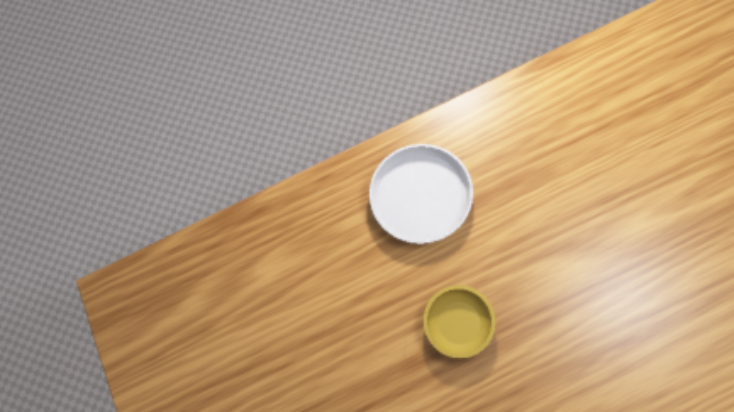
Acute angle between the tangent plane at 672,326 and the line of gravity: 90°
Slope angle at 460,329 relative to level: 0°
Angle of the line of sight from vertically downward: 18°
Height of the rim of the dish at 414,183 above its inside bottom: 0.8 inches
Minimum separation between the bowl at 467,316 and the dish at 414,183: 2.4 inches
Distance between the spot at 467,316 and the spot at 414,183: 7.4 inches
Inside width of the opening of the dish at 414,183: 5.1 inches
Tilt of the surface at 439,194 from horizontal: 0°
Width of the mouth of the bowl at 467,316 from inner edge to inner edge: 3.1 inches
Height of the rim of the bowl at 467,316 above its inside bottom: 0.7 inches
